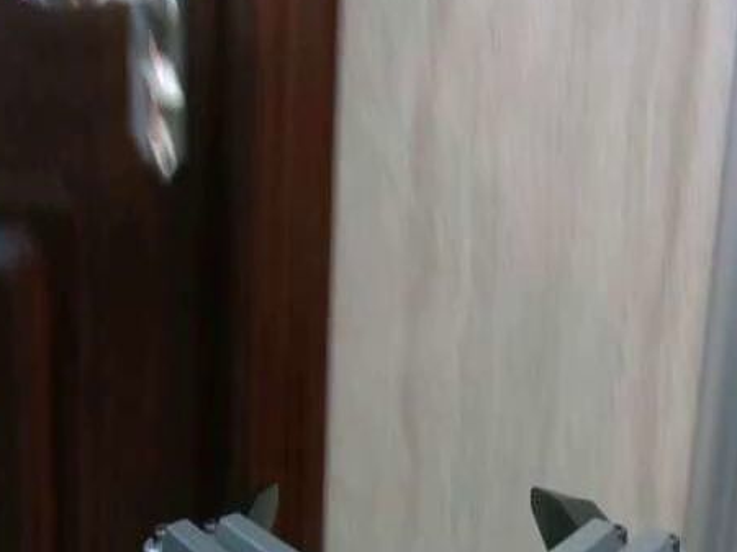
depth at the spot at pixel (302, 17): 40.1 centimetres
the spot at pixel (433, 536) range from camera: 49.5 centimetres
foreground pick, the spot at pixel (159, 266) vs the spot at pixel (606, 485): The spot at pixel (159, 266)
